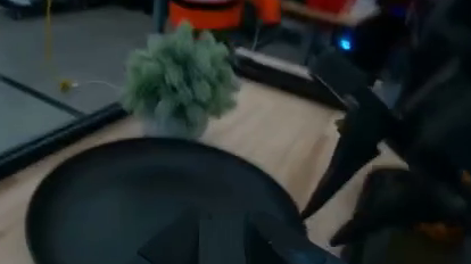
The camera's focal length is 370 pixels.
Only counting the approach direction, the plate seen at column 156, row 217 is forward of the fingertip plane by 227mm.
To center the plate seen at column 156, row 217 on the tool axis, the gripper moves 47mm to the left and 119mm down.
